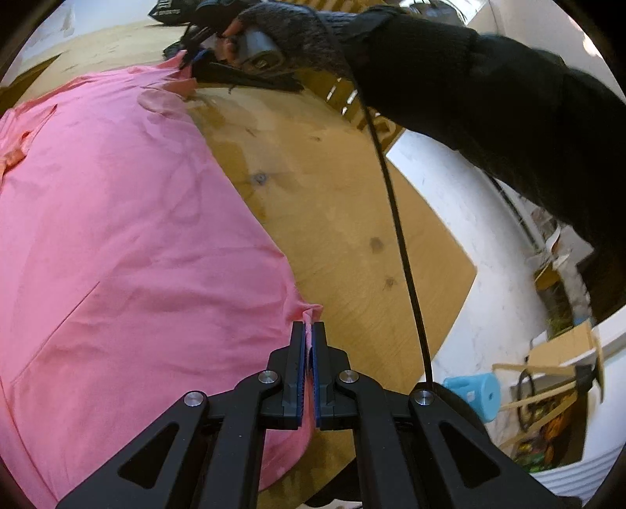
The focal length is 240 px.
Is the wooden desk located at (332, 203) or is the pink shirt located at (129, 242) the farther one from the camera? the wooden desk
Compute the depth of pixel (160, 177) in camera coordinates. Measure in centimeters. 15.9 centimeters
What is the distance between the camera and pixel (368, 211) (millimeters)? 258 millimeters
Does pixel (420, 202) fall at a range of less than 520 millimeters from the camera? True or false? true
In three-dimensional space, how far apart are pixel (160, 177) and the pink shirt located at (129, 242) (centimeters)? 6.4 centimeters
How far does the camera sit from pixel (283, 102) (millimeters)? 328 millimeters
